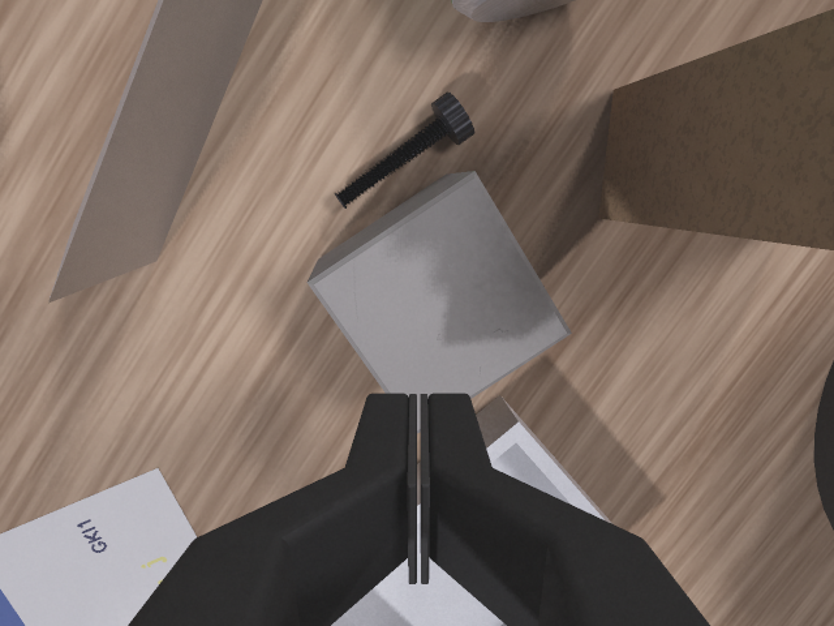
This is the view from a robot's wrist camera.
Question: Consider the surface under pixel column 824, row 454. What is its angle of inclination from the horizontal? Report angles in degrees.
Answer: 90

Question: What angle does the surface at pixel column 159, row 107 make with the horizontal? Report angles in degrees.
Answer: 90

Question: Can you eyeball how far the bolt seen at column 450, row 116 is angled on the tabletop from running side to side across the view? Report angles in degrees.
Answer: 35

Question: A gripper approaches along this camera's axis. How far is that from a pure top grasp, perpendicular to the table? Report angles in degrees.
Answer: 14

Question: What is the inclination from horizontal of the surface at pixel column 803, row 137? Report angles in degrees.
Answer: 90

